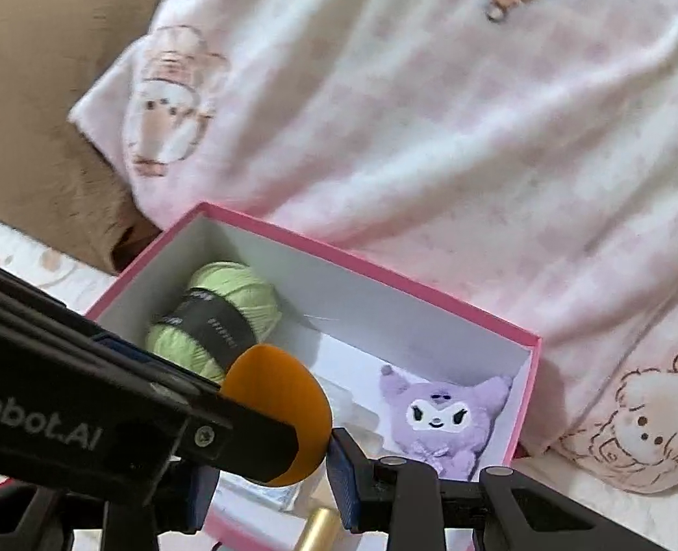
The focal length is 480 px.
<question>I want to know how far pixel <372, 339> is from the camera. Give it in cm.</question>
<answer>40.5 cm.</answer>
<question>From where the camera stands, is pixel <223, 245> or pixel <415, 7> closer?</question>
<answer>Pixel <415, 7>.</answer>
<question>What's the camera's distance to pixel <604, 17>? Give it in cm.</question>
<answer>24.9 cm.</answer>
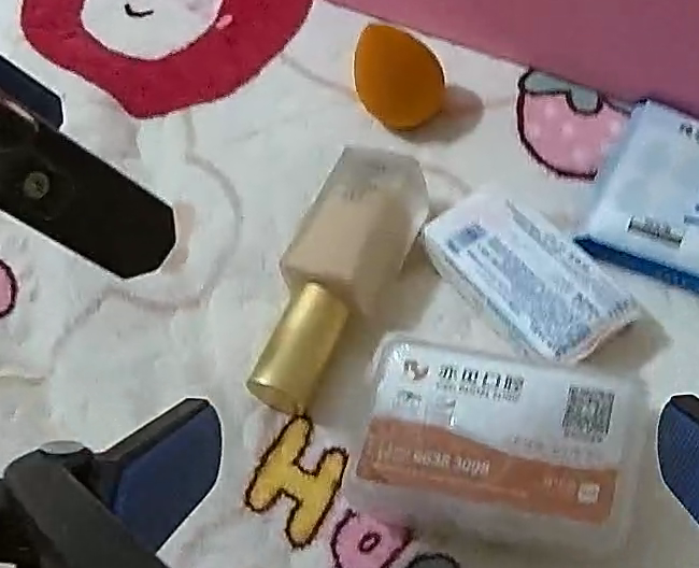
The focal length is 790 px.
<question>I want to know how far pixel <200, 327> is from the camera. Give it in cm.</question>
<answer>32.6 cm.</answer>
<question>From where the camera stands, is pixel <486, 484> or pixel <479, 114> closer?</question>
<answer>Pixel <486, 484>.</answer>
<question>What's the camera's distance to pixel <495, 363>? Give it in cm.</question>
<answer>25.9 cm.</answer>
